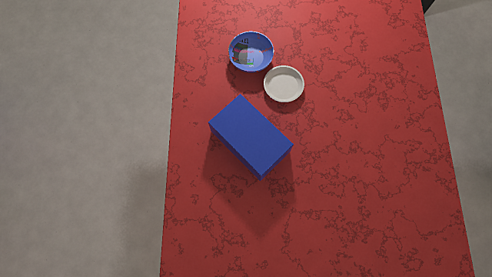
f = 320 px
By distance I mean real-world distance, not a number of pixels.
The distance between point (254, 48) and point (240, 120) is 24.8 cm.
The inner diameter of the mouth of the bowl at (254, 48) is 11.7 cm.
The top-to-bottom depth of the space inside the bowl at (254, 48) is 3.2 cm.
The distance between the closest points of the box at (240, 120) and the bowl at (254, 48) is 8.0 cm.
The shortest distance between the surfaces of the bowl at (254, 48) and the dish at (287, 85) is 1.3 cm.
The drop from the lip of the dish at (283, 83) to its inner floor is 1.4 cm.
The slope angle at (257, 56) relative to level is 0°.
